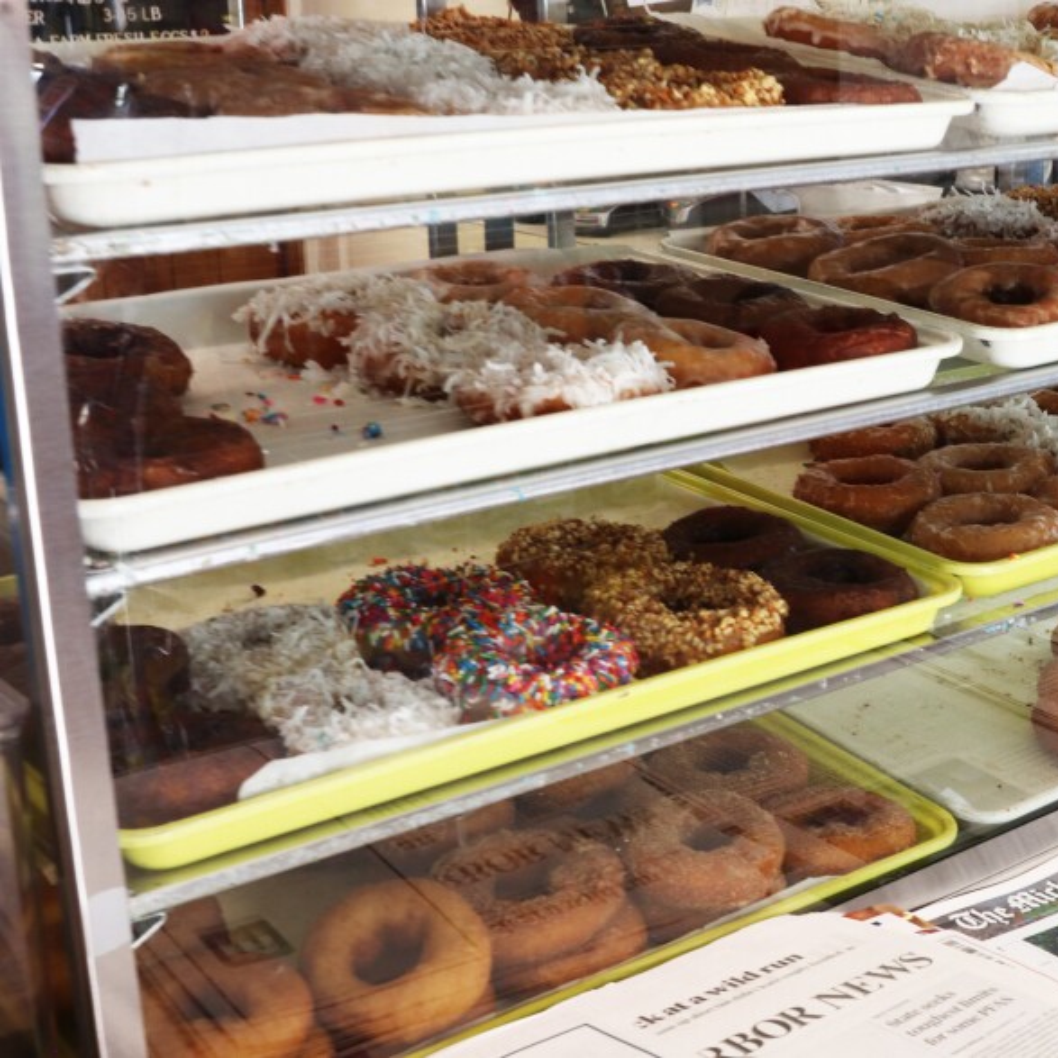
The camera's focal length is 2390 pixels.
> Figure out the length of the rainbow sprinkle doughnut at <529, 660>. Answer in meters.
Around 0.100 meters.
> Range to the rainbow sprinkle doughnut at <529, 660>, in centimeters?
Around 118.1 centimeters.
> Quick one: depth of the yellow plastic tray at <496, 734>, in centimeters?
Around 113.4 centimeters.
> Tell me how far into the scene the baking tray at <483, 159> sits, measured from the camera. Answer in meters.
Around 1.055 meters.
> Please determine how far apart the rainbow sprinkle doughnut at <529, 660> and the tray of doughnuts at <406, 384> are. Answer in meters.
Around 0.151 meters.
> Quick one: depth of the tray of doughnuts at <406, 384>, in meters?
Around 1.133 meters.
